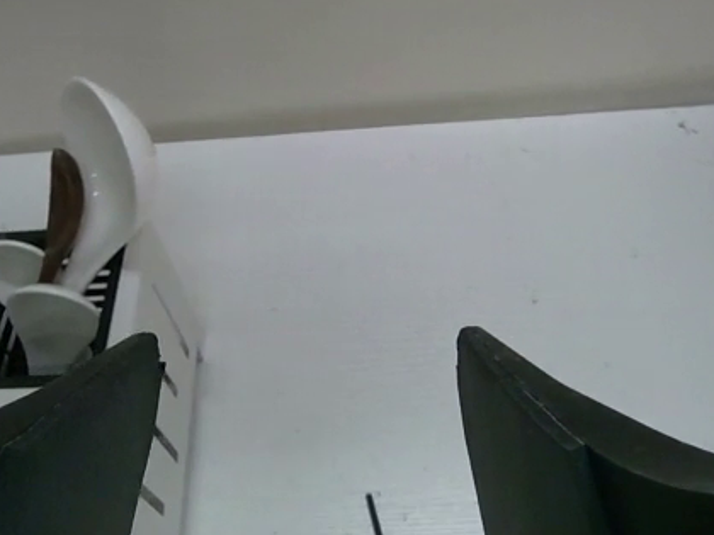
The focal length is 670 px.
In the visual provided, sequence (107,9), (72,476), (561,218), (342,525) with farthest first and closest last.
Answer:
(561,218) → (107,9) → (342,525) → (72,476)

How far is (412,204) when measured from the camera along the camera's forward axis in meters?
0.50

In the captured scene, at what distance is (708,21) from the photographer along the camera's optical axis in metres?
0.50

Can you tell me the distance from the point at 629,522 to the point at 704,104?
604 mm

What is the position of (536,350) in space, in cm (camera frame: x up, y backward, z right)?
(-5.3, -43.3, 11.4)

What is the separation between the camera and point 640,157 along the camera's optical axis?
0.52 meters

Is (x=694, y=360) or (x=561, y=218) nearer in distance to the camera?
(x=694, y=360)

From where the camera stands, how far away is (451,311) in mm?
449

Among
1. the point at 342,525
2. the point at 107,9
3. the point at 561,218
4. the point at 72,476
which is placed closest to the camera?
the point at 72,476

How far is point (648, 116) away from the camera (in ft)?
1.79

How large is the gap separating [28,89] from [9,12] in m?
0.07

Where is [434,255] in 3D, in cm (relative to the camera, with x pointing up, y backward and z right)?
(0.8, -47.4, 5.4)

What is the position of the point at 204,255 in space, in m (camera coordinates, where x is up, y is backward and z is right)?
(0.009, -0.477, -0.109)

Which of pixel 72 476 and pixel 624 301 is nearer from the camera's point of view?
pixel 72 476

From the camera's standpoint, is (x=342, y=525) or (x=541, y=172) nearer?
(x=342, y=525)

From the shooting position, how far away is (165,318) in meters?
0.35

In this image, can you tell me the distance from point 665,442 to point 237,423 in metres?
0.35

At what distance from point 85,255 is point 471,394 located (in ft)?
0.77

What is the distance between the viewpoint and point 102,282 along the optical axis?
31.9 centimetres

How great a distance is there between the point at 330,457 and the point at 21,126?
1.179ft

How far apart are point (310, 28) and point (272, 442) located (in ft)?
0.93

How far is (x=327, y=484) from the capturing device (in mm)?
388

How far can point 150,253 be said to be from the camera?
332 mm
